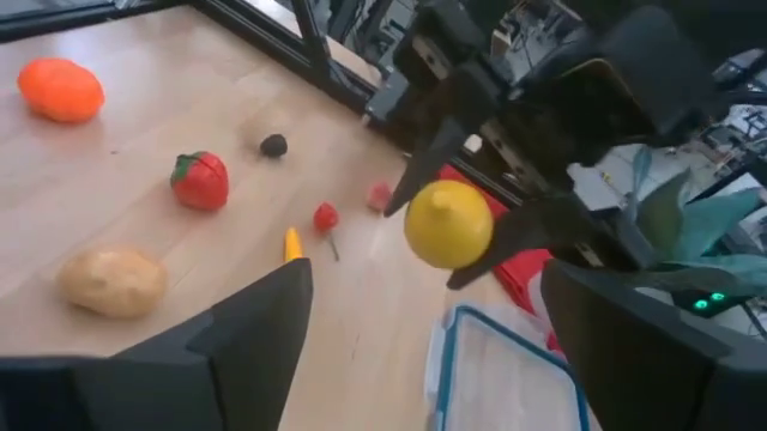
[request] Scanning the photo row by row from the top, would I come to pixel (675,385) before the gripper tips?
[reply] no
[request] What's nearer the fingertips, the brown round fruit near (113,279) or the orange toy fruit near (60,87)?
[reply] the brown round fruit
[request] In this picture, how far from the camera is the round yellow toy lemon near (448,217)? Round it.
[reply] 7 inches
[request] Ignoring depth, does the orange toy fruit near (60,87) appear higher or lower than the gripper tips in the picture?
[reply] higher
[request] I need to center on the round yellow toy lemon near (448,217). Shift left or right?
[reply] right
